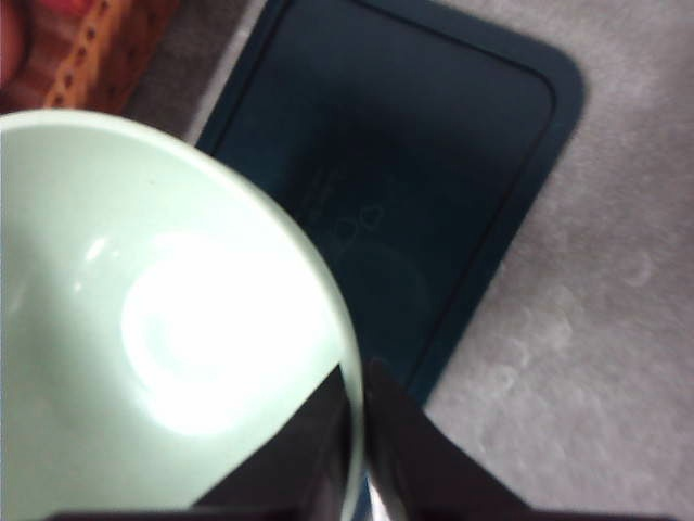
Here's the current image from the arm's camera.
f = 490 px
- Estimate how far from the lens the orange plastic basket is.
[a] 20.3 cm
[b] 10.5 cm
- [a] 20.3 cm
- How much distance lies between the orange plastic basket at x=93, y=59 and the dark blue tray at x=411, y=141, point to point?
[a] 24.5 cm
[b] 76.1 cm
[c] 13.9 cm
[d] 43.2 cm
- [c] 13.9 cm
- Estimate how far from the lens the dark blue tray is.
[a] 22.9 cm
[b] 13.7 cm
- [a] 22.9 cm
